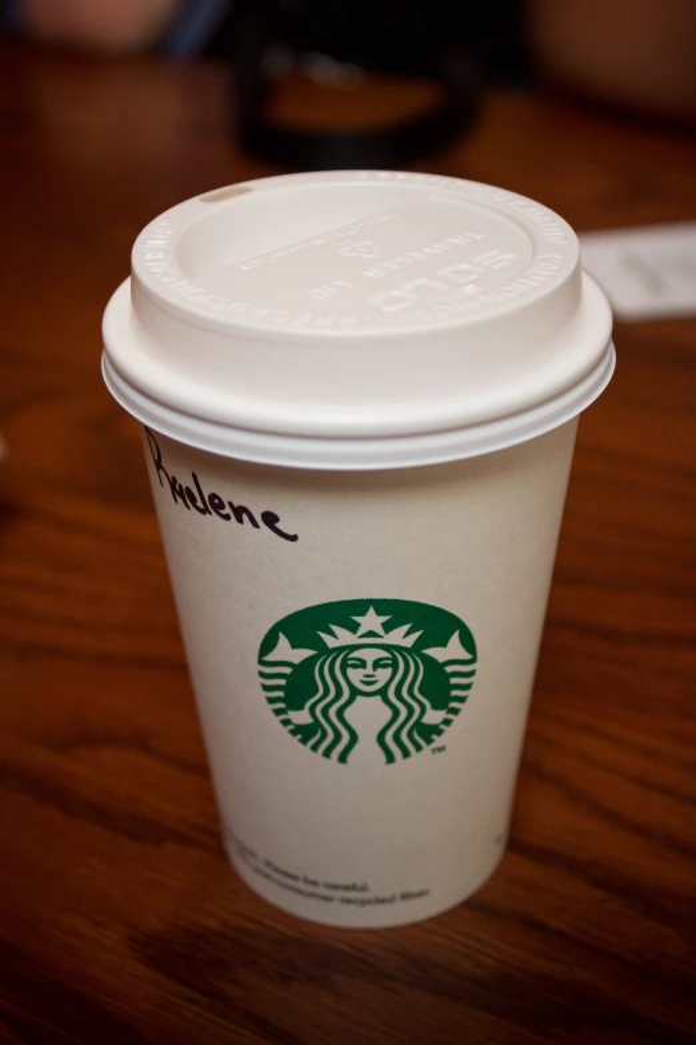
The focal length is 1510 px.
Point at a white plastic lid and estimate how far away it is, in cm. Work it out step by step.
Pixel: (356, 323)
Edges: (104, 323), (608, 319)
Span in pixels = sqrt((608 - 104)^2 + (323 - 319)^2) = 504 px
Actual span ≈ 9.1 cm
Distance = focal length * actual span / span in pixels = 1510 * 9.1 / 504 = 27.3 cm
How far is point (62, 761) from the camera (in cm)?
37.3
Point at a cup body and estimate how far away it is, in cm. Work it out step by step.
Pixel: (362, 663)
Edges: (362, 471), (366, 924)
Span in pixels = sqrt((366 - 362)^2 + (924 - 471)^2) = 453 px
Actual span ≈ 9.0 cm
Distance = focal length * actual span / span in pixels = 1510 * 9.0 / 453 = 30.0 cm
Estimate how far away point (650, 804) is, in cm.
35.6
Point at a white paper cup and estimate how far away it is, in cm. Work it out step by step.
Pixel: (360, 509)
Edges: (355, 172), (366, 925)
Span in pixels = sqrt((366 - 355)^2 + (925 - 172)^2) = 753 px
Actual span ≈ 14.4 cm
Distance = focal length * actual span / span in pixels = 1510 * 14.4 / 753 = 28.9 cm
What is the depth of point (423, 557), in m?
0.281
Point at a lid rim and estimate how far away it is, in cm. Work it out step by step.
Pixel: (362, 445)
Edges: (130, 413), (598, 397)
Span in pixels = sqrt((598 - 130)^2 + (413 - 397)^2) = 468 px
Actual span ≈ 8.2 cm
Distance = focal length * actual span / span in pixels = 1510 * 8.2 / 468 = 26.5 cm
